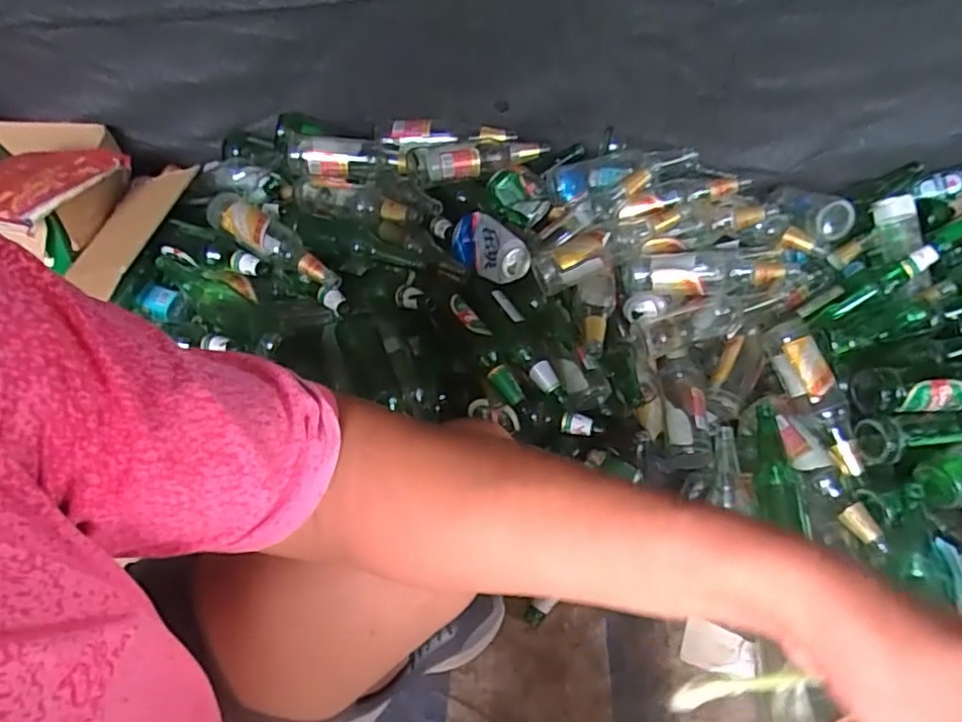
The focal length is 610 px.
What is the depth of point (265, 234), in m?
0.986
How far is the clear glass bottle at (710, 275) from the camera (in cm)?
101.0
